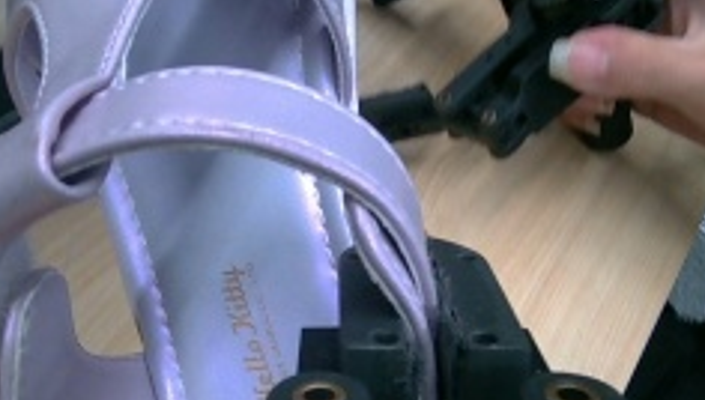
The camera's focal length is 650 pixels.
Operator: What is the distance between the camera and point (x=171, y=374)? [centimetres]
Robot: 14
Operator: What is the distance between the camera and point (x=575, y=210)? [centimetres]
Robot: 32
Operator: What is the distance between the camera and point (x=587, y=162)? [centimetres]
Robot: 34
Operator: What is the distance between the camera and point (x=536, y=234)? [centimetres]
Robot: 30
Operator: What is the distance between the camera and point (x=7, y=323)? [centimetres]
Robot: 10
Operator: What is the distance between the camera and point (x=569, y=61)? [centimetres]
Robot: 24
